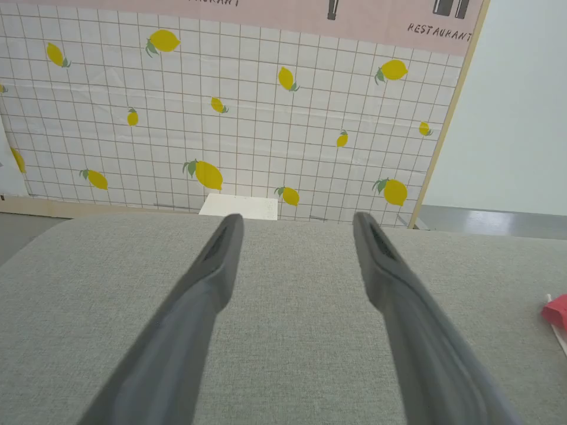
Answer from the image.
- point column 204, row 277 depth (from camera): 0.083 meters.
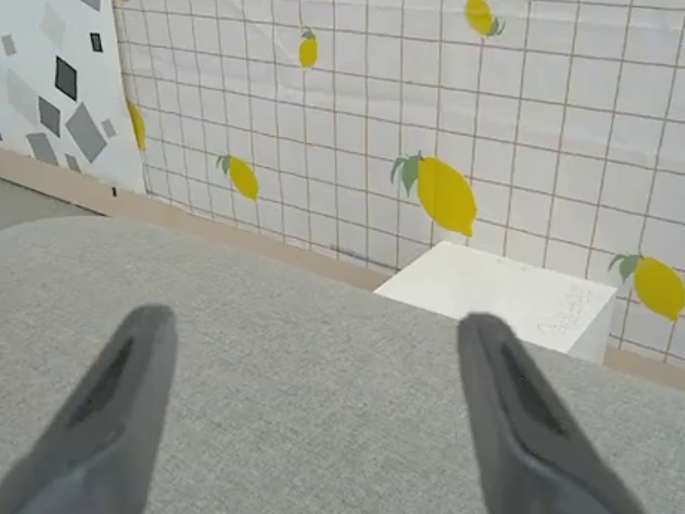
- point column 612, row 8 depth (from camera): 0.728 meters.
